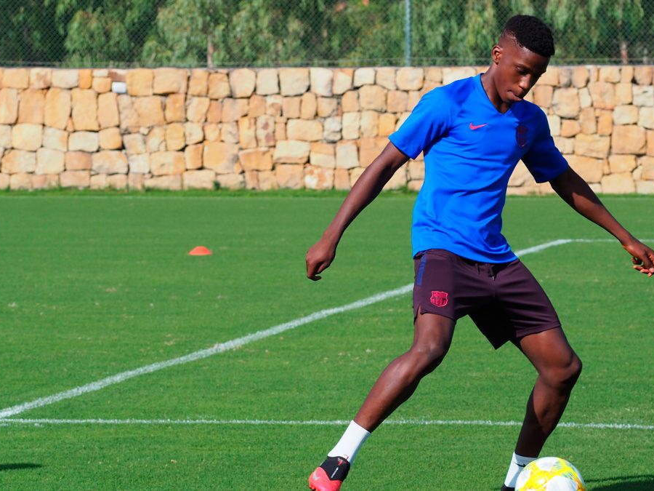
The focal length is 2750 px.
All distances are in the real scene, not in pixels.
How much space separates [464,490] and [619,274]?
557 inches

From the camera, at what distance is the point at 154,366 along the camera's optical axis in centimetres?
1583

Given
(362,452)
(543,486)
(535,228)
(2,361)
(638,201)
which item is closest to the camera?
(543,486)

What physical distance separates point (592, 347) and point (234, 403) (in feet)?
12.9

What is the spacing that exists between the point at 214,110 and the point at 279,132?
1.18 m

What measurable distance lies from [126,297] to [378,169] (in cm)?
1212

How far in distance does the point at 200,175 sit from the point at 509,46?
37.0m

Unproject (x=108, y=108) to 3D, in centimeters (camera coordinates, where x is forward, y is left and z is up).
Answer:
(4663, 370, 233)

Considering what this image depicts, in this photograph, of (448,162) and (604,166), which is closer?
(448,162)

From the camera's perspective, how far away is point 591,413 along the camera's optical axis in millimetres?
13379

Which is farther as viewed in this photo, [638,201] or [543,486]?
[638,201]

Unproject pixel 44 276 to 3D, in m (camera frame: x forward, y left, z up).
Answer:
(24.29, 2.49, -0.27)

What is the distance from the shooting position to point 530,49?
9896 mm

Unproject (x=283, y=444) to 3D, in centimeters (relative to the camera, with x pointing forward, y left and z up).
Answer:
(1204, 19, -87)

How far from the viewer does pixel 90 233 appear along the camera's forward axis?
3215cm

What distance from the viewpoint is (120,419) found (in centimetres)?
1305

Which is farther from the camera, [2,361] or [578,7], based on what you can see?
[578,7]

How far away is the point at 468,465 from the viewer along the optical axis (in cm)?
1132

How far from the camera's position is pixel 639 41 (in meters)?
46.0

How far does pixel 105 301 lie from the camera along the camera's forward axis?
21.3 meters

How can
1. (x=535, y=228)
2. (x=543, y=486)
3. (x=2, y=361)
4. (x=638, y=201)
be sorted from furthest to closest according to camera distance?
(x=638, y=201) > (x=535, y=228) > (x=2, y=361) > (x=543, y=486)

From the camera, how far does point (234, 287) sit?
75.1ft

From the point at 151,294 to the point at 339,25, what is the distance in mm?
24768
